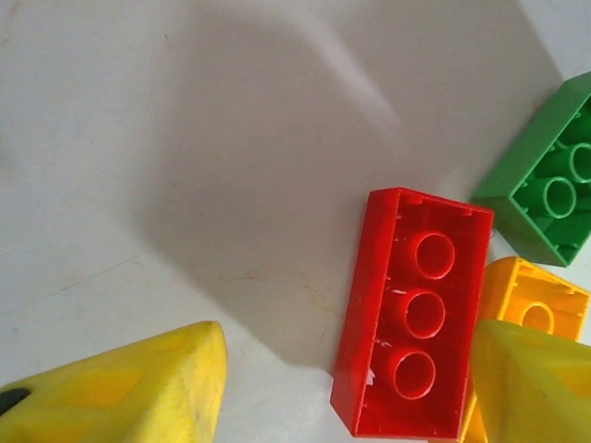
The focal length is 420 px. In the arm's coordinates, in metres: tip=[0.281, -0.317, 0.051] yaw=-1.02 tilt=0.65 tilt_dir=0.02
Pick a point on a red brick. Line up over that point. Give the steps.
Red brick: pixel (413, 314)
Going straight down, the gripper lands at: (308, 315)
Gap right in the image ≈ 0.024 m
Gap up in the image ≈ 0.001 m
Image right, in the arm's axes = (cos(yaw), sin(yaw)) = (cos(-1.02), sin(-1.02)) = (0.523, -0.852)
Image up, in the arm's axes = (-sin(yaw), cos(yaw)) = (0.852, 0.523)
Move = gap right × image right + gap up × image up = 0.024 × (0.523, -0.852) + 0.001 × (0.852, 0.523) = (0.013, -0.020) m
Target = tip + move = (0.281, -0.317) + (0.013, -0.020) = (0.294, -0.337) m
Distance to move = √(0.013² + (-0.020)²) = 0.024 m
Already lined up (within 0.02 m)? 0.024 ≥ 0.02, so no
